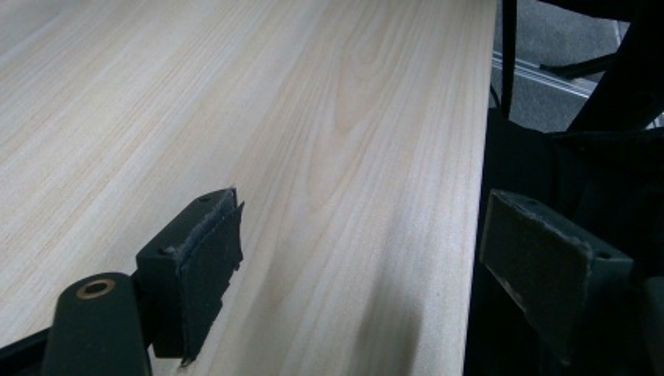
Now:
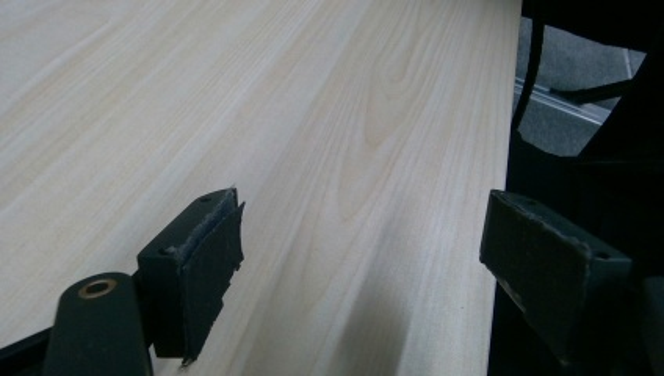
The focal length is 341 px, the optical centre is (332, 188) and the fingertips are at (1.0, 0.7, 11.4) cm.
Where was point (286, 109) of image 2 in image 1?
[252, 97]
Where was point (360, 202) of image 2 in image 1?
[331, 191]
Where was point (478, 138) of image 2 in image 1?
[454, 118]
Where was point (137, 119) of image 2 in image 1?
[92, 116]
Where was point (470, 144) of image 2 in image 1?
[446, 125]
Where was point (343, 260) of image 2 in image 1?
[313, 252]
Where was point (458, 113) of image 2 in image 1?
[432, 93]
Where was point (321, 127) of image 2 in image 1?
[289, 114]
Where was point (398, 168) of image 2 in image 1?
[370, 153]
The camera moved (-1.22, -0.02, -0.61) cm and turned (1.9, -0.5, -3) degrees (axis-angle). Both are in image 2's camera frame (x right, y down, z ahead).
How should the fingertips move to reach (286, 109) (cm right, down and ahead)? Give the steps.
In image 1: (252, 97)
Lens distortion: small
Corrected for the turn = (252, 97) rotated by (-1.9, 0.5, 3) degrees = (260, 105)
Shift in x = 260 - 286 = -26 px
Pixels from centre = 260 - 332 = -72 px
Depth = (focal length * move right - pixels from centre * move ahead) / shift = (341 * (-1.22) - (-72) * (-0.61)) / (-26) = (-416.02 - 43.92) / (-26) = -459.94 / (-26) = 17.7 cm
Right of the camera = (x - centre x) * depth / focal length = (286 - 332) * 17.7 / 341 = -2.4 cm
Down from the camera = (y - centre y) * depth / focal length = (109 - 188) * 17.7 / 341 = -4.1 cm
Offset = (right, down, depth) - fingertips = (-2.4, -4.1, 17.7) - (1.0, 0.7, 11.4) = (-3.4, -4.8, 6.3) cm
Is that point where the fingertips would close? no
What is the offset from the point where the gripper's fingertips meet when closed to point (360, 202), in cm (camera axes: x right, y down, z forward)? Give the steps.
In image 1: (331, 191)
Lens distortion: small
Corrected for the turn = (331, 191) rotated by (-1.9, 0.5, 3) degrees = (334, 202)
Shift in x = 334 - 360 = -26 px
Pixels from centre = 334 - 332 = 2 px
Depth = (focal length * move right - pixels from centre * move ahead) / shift = (341 * (-1.22) - 2 * (-0.61)) / (-26) = (-416.02 - (-1.22)) / (-26) = -414.8 / (-26) = 16.0 cm
Right of the camera = (x - centre x) * depth / focal length = (360 - 332) * 16.0 / 341 = 1.3 cm
Down from the camera = (y - centre y) * depth / focal length = (202 - 188) * 16.0 / 341 = 0.7 cm
Offset = (right, down, depth) - fingertips = (1.3, 0.7, 16.0) - (1.0, 0.7, 11.4) = (0.3, 0.0, 4.6) cm
Is that point where the fingertips would close? no
